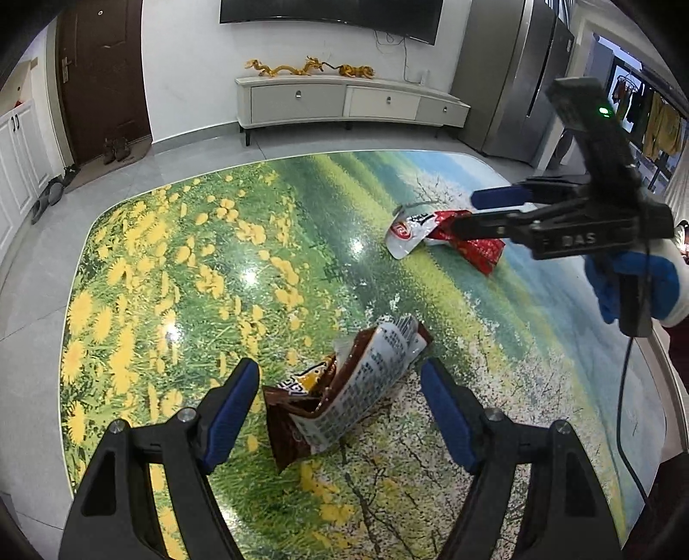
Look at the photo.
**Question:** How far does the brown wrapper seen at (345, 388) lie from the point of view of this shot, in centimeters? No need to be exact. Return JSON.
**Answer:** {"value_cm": 10}

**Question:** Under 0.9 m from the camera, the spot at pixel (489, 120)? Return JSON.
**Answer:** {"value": false}

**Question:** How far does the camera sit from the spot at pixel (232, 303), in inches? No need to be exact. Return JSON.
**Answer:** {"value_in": 6}

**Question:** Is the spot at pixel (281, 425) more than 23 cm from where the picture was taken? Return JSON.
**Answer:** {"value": false}

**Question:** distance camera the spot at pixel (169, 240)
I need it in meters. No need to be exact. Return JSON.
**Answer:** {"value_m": 0.19}

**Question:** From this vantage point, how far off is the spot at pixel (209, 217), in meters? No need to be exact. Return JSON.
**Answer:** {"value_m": 0.21}

